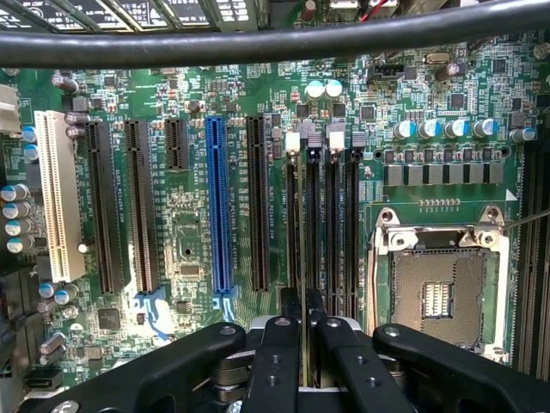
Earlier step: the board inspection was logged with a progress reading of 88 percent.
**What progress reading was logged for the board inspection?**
The logged progress reading was 88 percent.

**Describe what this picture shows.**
A black gripper reaches over a green computer motherboard with rows of slots, an empty metal-framed socket on the right and a thick black cable across the top.

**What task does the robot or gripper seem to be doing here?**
It seems to be working on a computer motherboard, perhaps to fit or remove a part.

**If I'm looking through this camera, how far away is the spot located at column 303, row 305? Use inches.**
5.6

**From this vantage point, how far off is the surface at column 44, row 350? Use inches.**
7.0

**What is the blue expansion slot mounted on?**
A green circuit board

